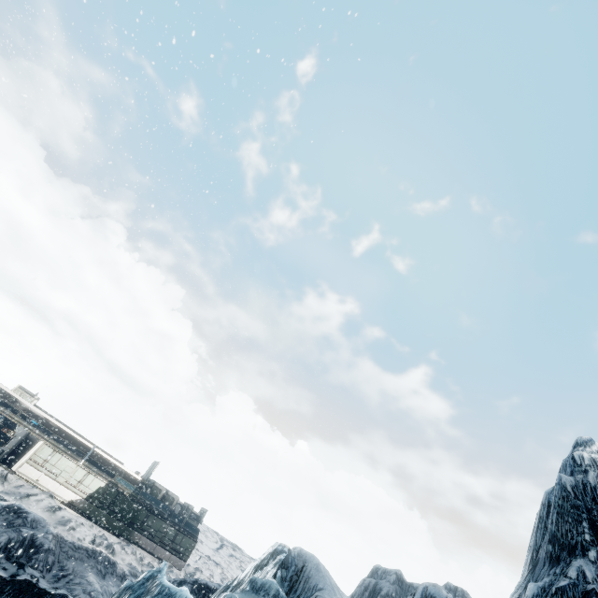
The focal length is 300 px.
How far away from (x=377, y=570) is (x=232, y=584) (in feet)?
133

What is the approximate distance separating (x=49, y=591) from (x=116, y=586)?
8.21 m

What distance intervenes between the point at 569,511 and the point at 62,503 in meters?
38.0

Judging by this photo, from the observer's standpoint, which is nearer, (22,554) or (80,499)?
(22,554)

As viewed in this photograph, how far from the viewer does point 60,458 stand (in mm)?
27859

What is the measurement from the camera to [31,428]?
91.6ft

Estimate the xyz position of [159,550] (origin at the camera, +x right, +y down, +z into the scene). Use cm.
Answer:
(-1368, 2466, 2928)

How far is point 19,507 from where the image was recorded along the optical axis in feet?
51.8

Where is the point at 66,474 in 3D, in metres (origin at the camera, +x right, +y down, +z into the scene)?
(-21.51, 16.23, 27.70)

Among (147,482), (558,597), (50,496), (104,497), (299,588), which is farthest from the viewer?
(147,482)

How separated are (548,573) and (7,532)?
85.3 ft

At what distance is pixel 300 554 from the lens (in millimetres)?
7570

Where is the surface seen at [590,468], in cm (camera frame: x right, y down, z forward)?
(1752, 1021, 1800)

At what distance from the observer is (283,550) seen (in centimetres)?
794

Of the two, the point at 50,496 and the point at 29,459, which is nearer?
the point at 50,496

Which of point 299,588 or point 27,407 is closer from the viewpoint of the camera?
point 299,588

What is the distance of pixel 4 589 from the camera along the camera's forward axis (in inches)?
381

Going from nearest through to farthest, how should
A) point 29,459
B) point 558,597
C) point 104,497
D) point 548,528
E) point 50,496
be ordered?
1. point 558,597
2. point 548,528
3. point 50,496
4. point 29,459
5. point 104,497

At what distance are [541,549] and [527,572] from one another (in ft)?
5.64

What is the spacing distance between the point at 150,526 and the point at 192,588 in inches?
487

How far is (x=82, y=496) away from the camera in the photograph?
27.7 meters

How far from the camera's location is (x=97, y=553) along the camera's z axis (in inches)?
645

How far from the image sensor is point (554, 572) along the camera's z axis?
14.4 m
